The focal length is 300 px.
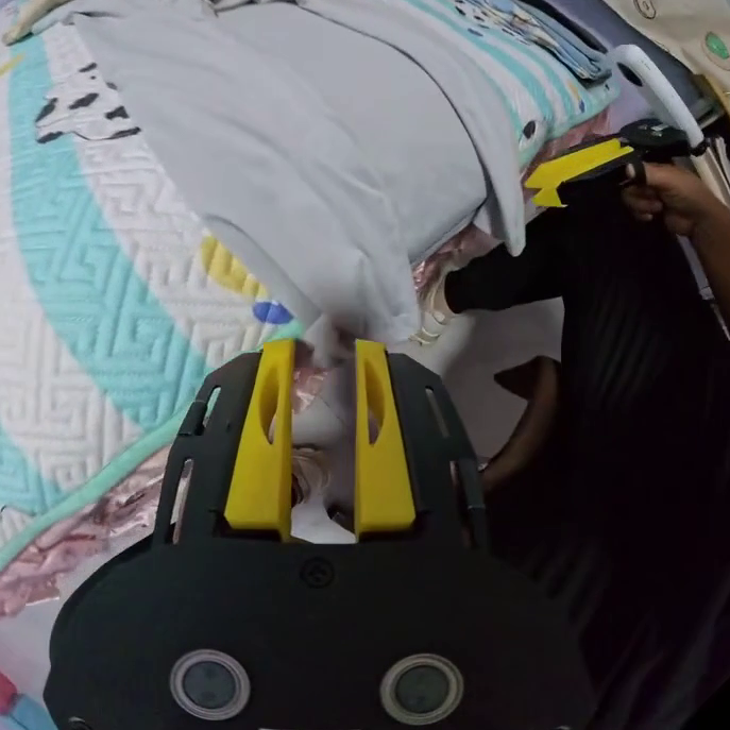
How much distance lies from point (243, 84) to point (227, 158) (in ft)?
0.290

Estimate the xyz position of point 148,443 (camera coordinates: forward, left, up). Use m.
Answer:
(0.170, 0.150, -0.058)

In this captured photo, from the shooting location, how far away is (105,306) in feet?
0.438

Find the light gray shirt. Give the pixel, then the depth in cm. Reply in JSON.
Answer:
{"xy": [291, 132], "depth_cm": 17.2}

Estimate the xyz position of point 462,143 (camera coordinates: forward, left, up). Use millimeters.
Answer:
(245, -106, 219)

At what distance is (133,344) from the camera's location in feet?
0.484

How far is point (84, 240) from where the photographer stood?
12.2cm

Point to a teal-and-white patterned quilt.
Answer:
(26, 249)

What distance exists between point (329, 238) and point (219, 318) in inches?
3.69

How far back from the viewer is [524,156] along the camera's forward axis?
320mm

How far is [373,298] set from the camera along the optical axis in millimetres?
227

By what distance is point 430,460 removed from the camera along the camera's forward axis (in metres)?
0.079

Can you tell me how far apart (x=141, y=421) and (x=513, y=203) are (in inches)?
16.43

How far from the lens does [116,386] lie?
145mm

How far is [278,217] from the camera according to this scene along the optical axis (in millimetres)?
177

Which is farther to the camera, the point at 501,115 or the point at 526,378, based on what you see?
the point at 526,378

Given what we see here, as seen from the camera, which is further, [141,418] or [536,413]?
[536,413]

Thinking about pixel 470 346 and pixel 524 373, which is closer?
pixel 524 373

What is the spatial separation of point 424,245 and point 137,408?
10.88 inches
